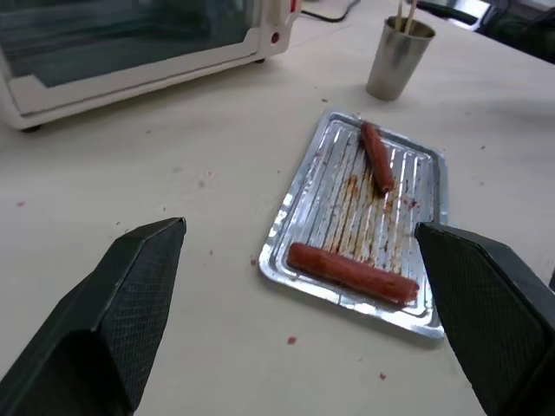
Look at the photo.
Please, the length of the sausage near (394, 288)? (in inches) ~3.6 inches
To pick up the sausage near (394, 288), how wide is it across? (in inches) ~0.7 inches
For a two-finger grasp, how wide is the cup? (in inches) ~2.0 inches
